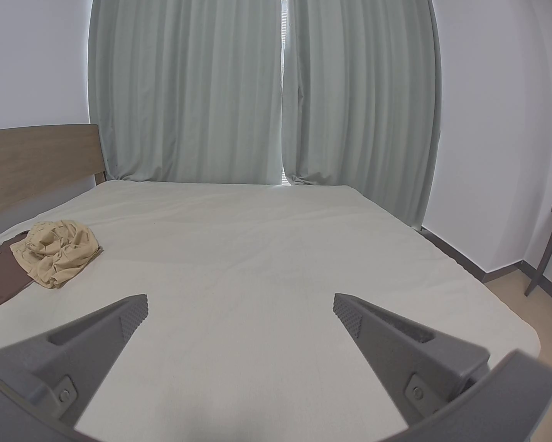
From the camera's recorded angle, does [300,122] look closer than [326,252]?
No

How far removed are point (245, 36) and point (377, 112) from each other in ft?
3.578

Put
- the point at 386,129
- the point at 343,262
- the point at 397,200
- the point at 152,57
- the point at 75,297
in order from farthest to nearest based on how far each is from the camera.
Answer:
1. the point at 397,200
2. the point at 386,129
3. the point at 152,57
4. the point at 343,262
5. the point at 75,297

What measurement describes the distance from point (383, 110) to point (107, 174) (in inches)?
87.33

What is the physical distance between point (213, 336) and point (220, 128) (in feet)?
4.189

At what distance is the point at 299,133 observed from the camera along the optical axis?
1.351m

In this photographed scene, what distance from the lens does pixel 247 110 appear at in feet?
4.010

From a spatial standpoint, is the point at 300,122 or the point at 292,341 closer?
the point at 292,341

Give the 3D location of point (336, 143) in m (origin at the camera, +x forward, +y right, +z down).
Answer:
(1.388, 0.452, -0.547)

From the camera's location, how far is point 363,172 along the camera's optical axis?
1.522 metres

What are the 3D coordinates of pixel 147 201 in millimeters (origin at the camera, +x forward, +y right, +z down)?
(947, -699, -95)

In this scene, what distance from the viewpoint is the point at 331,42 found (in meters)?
1.046

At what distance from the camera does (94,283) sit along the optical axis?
0.394 metres

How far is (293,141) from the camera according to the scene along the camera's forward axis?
53.36 inches

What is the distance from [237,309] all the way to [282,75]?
4.563 ft

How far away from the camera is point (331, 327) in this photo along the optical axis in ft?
1.314

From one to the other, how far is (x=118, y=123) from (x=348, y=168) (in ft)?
5.975

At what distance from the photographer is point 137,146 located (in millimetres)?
1200

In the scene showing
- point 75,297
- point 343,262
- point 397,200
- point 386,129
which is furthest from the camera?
point 397,200

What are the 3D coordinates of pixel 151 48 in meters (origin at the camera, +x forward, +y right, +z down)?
(0.912, -0.839, -1.212)

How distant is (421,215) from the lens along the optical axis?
1.669 m

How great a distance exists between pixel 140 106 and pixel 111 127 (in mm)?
325
